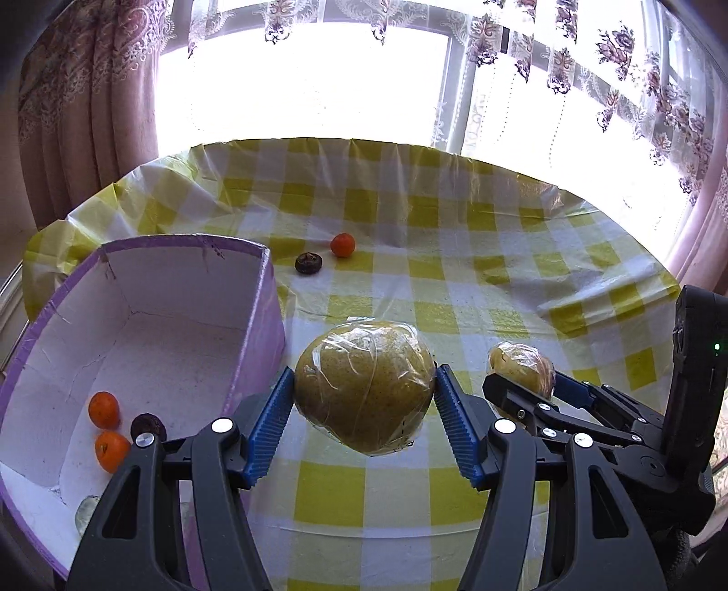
Report the depth value at the surface at (345,345).
109 millimeters.

Find the distance between the surface at (587,216) and the camera.
424 millimeters.

does the surface at (405,403) sit further than 67 millimeters away from the lens
Yes or no?
Yes.

How much distance separates the camera from the surface at (507,503)?
46 millimeters.

closest to cam between the surface at (193,369) and the surface at (311,373)?
The surface at (311,373).

Along the viewing direction, how far away is the surface at (341,405)?
99 millimeters.

Measure how far the surface at (193,369) and the surface at (587,216) are from each other.
714 millimeters.

